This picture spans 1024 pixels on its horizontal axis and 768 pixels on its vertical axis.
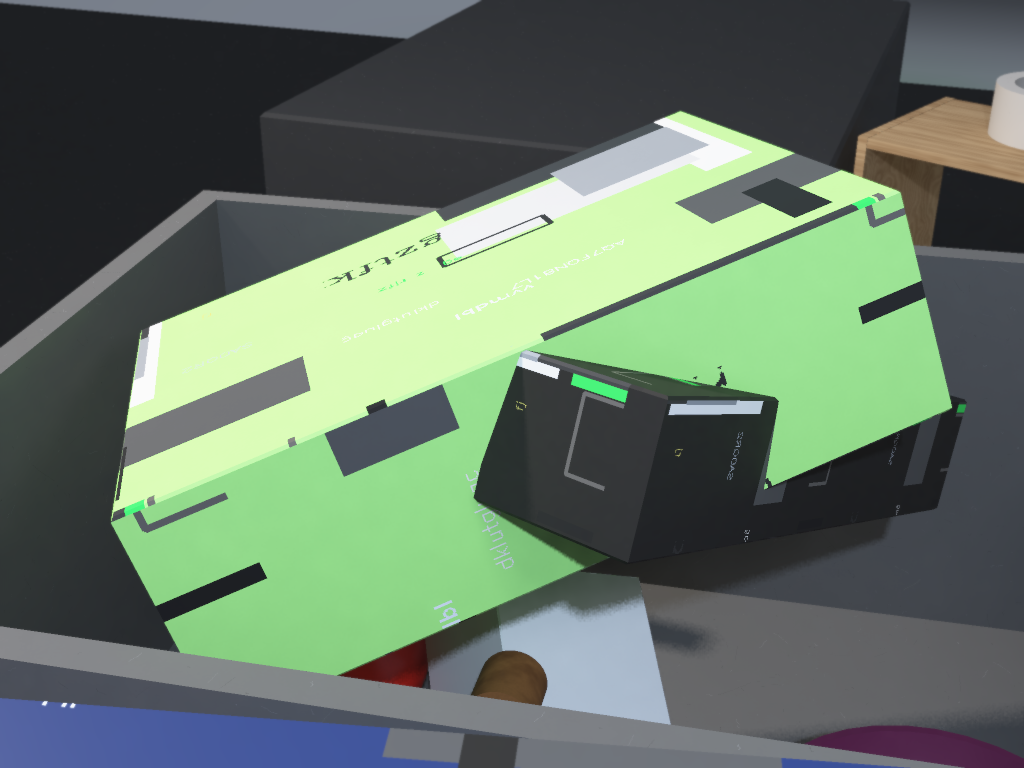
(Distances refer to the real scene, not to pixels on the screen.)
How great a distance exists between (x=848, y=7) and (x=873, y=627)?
4.661 feet

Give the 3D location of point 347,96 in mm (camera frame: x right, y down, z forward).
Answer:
(-173, -302, 1388)

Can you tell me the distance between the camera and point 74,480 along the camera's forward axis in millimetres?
461

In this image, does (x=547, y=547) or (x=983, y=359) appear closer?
(x=547, y=547)

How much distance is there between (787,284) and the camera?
0.32 m

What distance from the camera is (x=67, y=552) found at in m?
0.46

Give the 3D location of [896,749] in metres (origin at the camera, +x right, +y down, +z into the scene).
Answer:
(0.133, 0.126, 0.455)

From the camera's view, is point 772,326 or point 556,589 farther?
point 556,589

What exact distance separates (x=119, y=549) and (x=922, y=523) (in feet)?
1.06

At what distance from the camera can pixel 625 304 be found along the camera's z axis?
1.026 feet

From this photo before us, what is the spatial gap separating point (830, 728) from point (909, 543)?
0.302ft

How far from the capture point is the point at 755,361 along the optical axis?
1.065 ft

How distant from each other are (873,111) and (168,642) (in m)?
1.20

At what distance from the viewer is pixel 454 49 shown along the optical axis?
1579mm

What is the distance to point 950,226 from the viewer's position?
3256 mm

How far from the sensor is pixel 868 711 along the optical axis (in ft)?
1.71

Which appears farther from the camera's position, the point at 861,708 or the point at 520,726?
the point at 861,708
